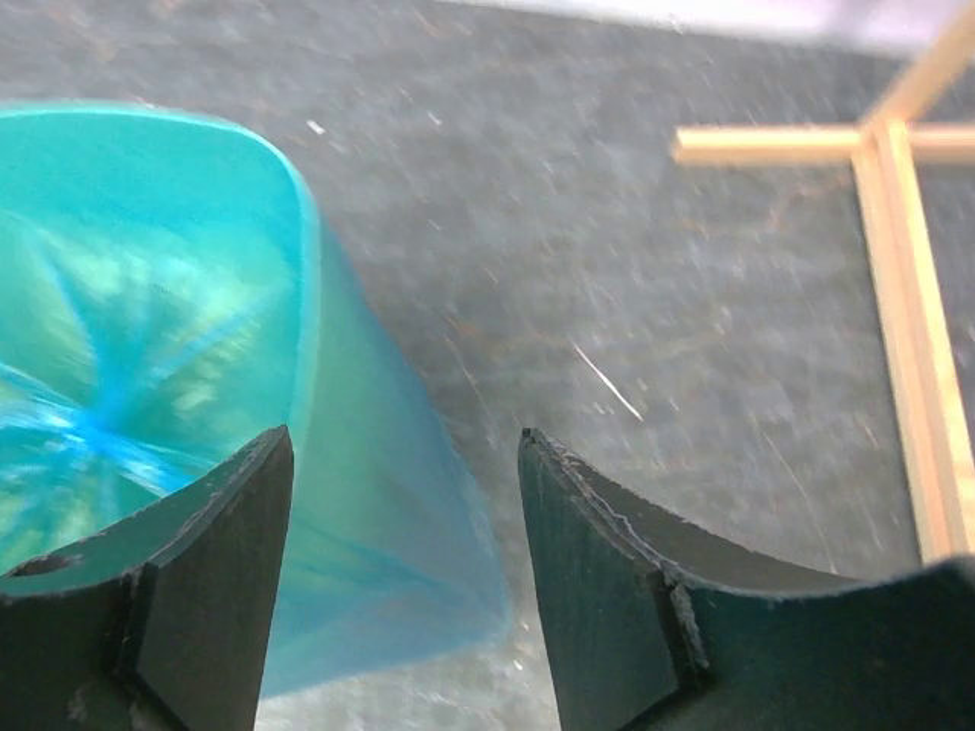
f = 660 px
Along the approach axis only, how far from the fingertips to the trash bag near (x=66, y=300), in mm? Use a full sentence.

Along the tool axis, the trash bag near (x=66, y=300) sits beyond the tool tip by 148 mm.

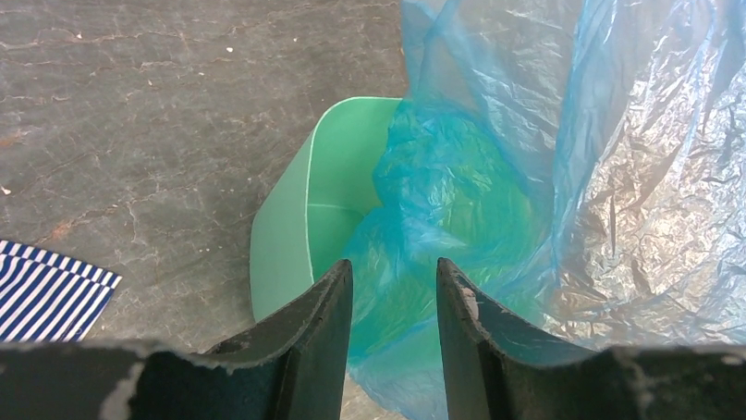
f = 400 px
Along the approach axis only, how far from the fingertips to the striped cloth near (x=55, y=289), in mm? Use a full sentence.

Along the tool axis, the striped cloth near (x=55, y=289) sits beyond the tool tip by 107 mm.

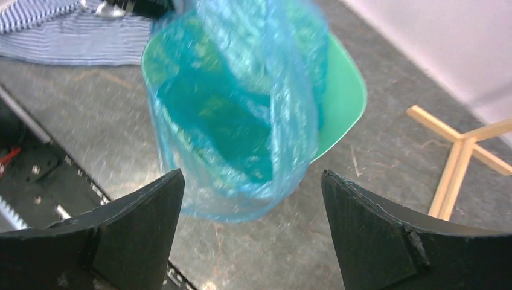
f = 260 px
Along the approach axis only, how far from the fingertips to the trash bag near (x=235, y=57), in mm? Use a full sentence.

Along the tool axis, the trash bag near (x=235, y=57) sits beyond the tool tip by 139 mm.

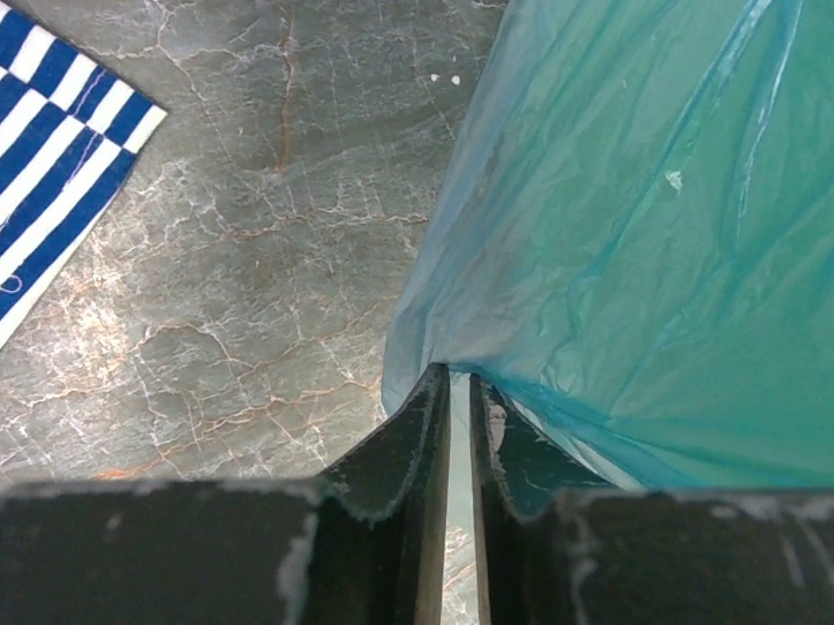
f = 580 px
Along the approach axis only, how far from the fingertips to the trash bag near (x=720, y=268), in mm? Use a full sentence.

Along the tool axis, the trash bag near (x=720, y=268) sits beyond the tool tip by 68 mm.

